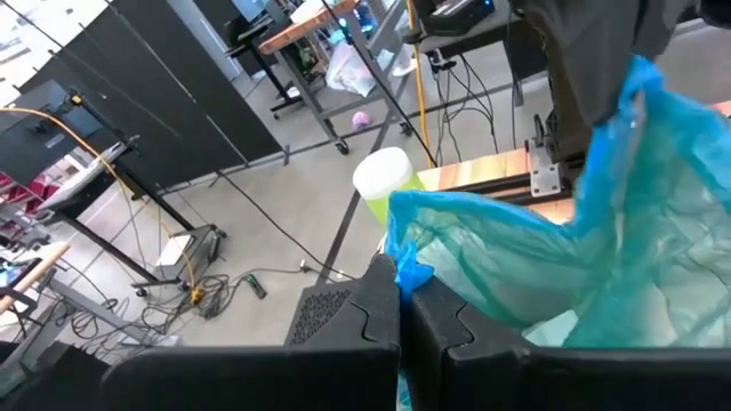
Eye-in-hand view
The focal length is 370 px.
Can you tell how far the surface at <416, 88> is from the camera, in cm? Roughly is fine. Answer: 331 cm
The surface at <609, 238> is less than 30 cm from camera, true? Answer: yes
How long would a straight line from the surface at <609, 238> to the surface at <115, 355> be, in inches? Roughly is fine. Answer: 118 in
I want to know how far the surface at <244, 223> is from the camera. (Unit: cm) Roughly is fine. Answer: 311 cm
